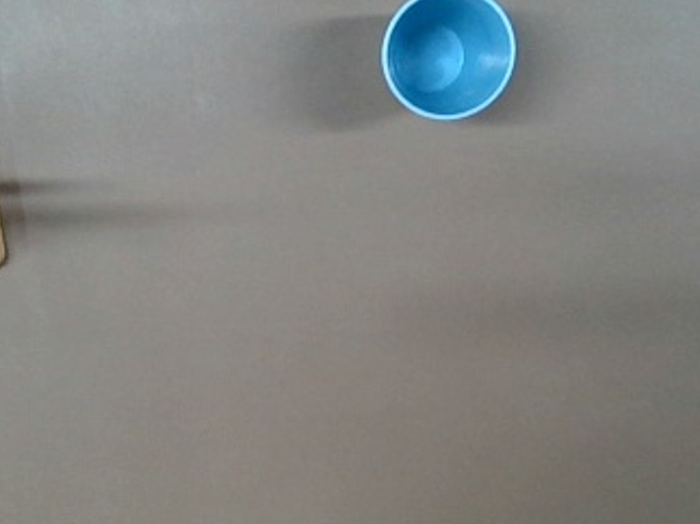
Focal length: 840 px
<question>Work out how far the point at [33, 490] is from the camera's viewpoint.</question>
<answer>Around 67.8 cm.</answer>
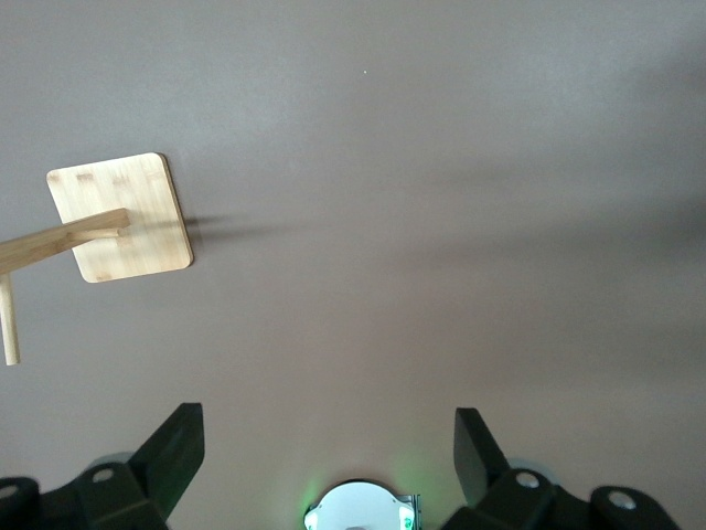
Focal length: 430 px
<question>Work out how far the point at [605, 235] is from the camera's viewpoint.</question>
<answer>Around 60.2 cm.</answer>
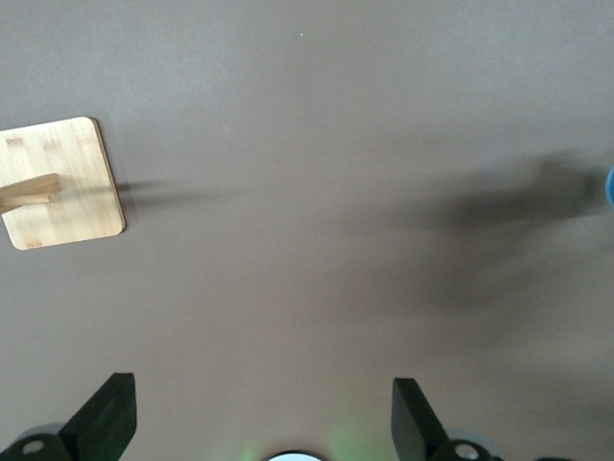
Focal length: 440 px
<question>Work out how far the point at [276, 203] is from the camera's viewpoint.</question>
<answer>Around 59.9 cm.</answer>
